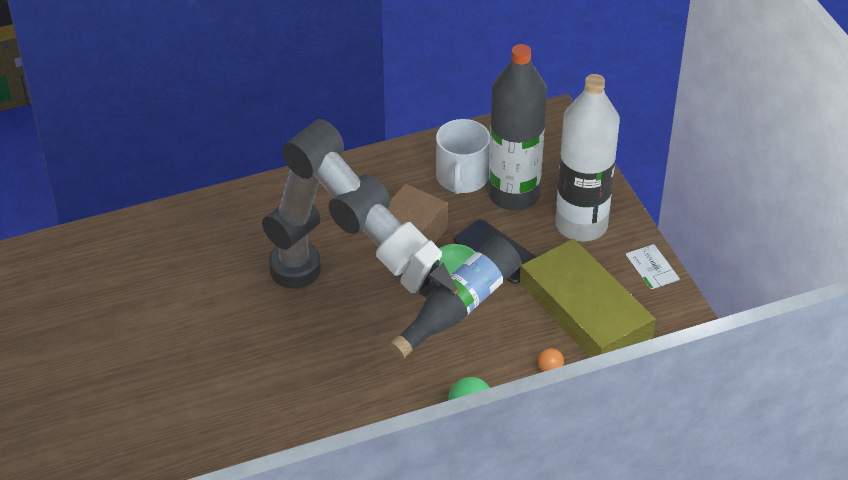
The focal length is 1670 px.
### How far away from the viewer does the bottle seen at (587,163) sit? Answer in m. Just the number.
2.63

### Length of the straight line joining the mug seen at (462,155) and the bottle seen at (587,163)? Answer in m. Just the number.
0.24

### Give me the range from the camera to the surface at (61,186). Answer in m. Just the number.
3.90

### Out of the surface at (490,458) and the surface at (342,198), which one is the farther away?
surface at (342,198)

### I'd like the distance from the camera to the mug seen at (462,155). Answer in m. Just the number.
2.77

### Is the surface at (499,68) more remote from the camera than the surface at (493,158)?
Yep

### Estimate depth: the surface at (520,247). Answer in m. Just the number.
2.73

